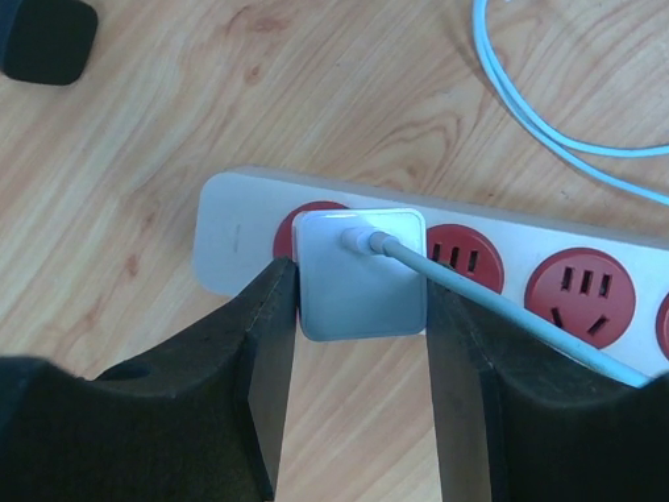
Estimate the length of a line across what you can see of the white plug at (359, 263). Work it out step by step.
Real span ≈ 3.2 cm
Opposite edges: (359, 210), (361, 338)
Apparent span = √((361 − 359)² + (338 − 210)²) = 128 px
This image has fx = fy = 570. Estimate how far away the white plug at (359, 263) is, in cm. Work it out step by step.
Depth = focal length × real span / apparent span = 570 × 3.2 / 128 = 14.2 cm
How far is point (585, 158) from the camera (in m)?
0.217
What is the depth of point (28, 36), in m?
0.202
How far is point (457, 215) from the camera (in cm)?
19.6
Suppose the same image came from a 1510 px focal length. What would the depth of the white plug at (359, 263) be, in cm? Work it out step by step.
Depth = focal length × real span / apparent span = 1510 × 3.2 / 128 = 37.8 cm
